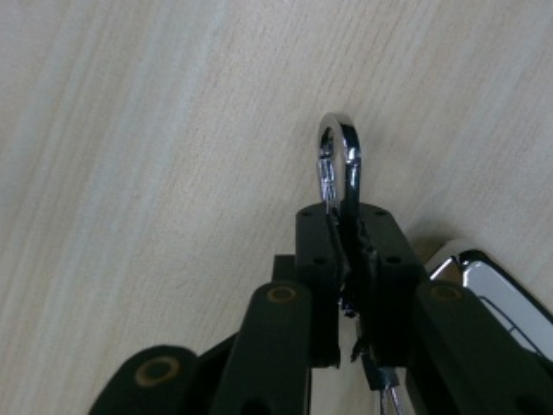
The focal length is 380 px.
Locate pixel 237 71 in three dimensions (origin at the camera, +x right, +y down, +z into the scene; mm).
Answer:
(-11, -38, 107)

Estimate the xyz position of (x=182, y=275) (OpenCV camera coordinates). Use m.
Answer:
(-0.029, 0.022, 0.121)

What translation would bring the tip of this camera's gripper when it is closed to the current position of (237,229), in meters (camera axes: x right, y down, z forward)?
(-0.032, 0.000, 0.005)

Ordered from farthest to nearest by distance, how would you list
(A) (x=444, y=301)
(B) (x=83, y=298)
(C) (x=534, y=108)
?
(B) (x=83, y=298), (C) (x=534, y=108), (A) (x=444, y=301)

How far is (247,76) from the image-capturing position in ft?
0.35

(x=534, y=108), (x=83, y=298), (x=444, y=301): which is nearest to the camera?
(x=444, y=301)

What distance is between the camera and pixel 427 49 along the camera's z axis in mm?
100

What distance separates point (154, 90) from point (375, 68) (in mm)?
64

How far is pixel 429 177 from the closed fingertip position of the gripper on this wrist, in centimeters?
2.9

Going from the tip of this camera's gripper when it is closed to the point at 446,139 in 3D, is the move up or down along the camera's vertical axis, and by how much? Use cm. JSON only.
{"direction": "up", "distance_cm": 2.6}

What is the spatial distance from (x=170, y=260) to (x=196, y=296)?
14mm

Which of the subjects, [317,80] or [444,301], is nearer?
[444,301]

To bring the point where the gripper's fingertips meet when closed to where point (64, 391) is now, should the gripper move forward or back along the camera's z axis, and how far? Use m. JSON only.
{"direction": "forward", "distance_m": 0.023}

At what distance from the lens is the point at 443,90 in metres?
0.10

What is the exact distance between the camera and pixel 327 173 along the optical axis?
9.2 centimetres

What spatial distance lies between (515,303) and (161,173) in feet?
0.33

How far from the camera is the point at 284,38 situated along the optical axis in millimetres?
104

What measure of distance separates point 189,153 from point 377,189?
2.23 inches

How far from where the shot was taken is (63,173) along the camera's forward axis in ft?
0.39

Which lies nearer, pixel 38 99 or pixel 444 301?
pixel 444 301

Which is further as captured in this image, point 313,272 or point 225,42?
point 225,42

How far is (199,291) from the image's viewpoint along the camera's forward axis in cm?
12.1

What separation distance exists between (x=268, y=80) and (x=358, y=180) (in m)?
0.04

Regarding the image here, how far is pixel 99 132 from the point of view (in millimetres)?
116

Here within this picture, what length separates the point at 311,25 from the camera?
0.10 metres

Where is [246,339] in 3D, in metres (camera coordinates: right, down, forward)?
(-0.005, 0.021, 0.060)
